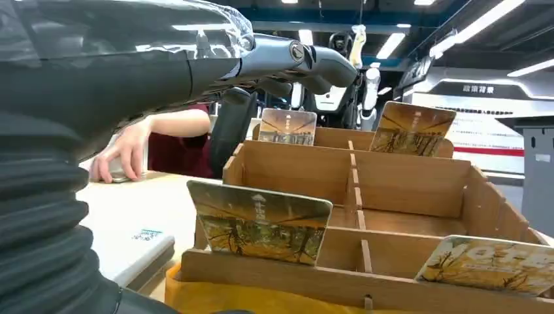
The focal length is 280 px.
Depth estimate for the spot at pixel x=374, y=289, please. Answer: about 12.8 centimeters
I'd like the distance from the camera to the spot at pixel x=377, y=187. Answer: about 24.9 centimeters
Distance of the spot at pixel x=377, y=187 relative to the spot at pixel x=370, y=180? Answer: about 0.8 centimeters
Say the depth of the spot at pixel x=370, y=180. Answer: about 24.9 centimeters
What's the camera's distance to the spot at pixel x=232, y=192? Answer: about 10.5 centimeters
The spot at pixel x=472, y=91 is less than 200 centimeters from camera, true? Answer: no
